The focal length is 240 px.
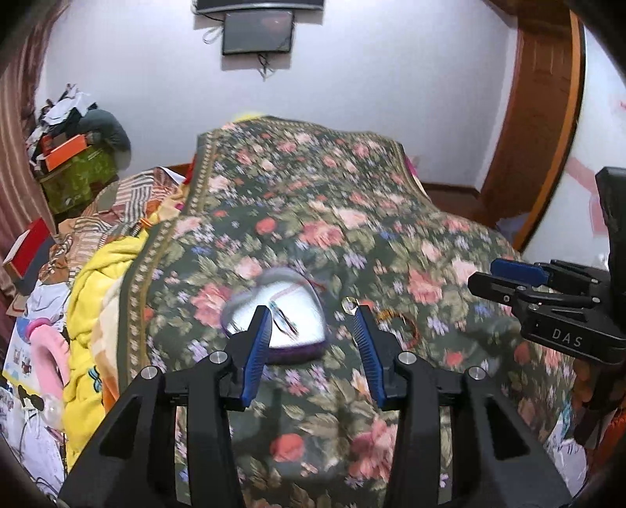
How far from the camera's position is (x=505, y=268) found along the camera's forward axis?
146mm

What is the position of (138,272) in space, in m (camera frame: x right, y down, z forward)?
(-0.241, 0.029, 0.266)

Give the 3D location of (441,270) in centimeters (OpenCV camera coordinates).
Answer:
(18.3, 2.7, 31.1)

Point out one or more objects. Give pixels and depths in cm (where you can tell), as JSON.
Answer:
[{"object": "heart-shaped jewelry box", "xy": [287, 312], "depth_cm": 22.8}, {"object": "orange-red bangle", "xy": [407, 328]}, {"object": "floral bedspread", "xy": [313, 234], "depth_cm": 32.4}, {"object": "small ring", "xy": [349, 303]}]

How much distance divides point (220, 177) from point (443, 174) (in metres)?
1.997

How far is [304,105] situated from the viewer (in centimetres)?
131.8

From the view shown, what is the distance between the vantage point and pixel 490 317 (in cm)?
22.2

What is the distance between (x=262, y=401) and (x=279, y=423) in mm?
25

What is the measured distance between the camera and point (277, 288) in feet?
0.821

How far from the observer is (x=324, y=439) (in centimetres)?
15.1

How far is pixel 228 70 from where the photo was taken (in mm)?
1057

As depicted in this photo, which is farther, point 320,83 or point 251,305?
point 320,83

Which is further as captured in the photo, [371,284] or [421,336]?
[371,284]

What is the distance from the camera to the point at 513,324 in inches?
7.82

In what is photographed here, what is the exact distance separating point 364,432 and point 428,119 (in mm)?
1956

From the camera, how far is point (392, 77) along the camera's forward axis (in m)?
1.248

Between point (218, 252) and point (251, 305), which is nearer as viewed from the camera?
point (251, 305)

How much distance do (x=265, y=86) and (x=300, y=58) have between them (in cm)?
28.1
